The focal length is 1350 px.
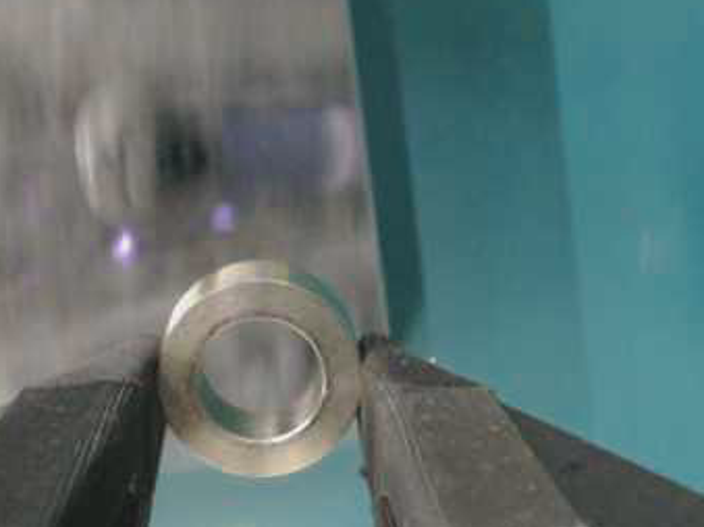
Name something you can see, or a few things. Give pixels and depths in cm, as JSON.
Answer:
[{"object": "silver washer", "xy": [260, 449], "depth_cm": 16.8}]

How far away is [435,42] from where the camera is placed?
9.63 inches

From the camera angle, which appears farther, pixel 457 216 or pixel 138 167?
pixel 457 216

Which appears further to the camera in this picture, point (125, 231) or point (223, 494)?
point (223, 494)

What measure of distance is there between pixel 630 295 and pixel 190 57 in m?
0.09

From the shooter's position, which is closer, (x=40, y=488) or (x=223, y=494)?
(x=40, y=488)

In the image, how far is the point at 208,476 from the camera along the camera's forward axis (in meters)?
0.25

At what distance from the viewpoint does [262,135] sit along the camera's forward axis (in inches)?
8.72

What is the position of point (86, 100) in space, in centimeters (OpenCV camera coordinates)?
(-4.3, -2.6, 21.9)

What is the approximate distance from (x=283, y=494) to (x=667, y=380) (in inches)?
2.95

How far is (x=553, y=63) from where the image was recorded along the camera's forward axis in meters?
0.25

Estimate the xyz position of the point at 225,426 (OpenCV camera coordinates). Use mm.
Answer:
(-16, 20, 168)

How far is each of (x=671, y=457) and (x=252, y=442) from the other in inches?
4.57

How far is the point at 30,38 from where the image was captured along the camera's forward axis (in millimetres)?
217

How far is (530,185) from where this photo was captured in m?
0.25

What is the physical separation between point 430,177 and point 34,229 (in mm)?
72

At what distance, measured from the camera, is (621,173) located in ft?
0.82

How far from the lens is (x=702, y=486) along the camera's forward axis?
25.8 centimetres
